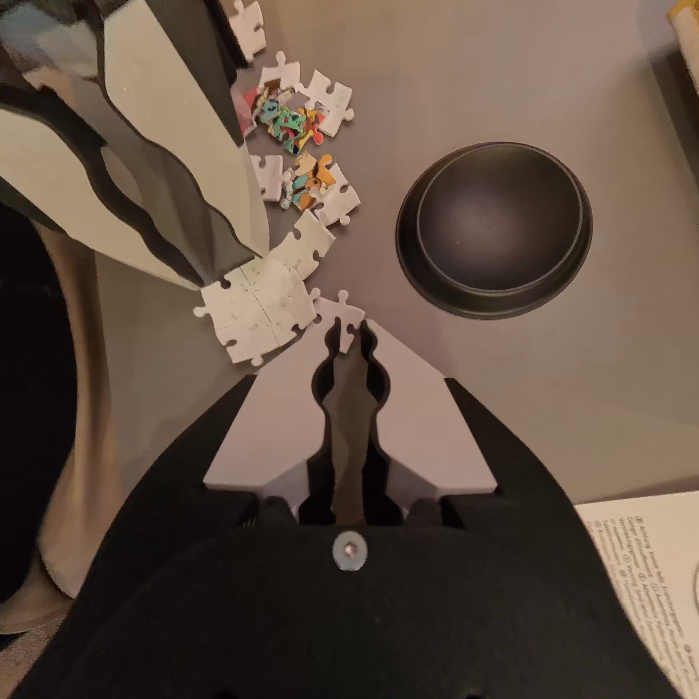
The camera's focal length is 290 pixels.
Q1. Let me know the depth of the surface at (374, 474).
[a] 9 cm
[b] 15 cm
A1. b

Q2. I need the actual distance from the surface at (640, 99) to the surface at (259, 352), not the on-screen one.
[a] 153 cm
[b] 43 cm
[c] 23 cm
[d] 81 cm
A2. c

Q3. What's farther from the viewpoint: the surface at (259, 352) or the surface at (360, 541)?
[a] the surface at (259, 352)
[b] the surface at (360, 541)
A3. a

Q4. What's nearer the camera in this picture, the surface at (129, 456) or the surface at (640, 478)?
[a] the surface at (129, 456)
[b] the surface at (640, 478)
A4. b

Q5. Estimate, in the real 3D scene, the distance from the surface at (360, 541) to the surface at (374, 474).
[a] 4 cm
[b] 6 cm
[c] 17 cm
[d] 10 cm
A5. d

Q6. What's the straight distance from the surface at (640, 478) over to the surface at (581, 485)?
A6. 2 cm

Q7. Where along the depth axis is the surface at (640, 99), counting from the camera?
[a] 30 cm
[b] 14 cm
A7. b

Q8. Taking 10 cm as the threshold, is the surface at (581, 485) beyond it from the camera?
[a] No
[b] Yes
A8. b

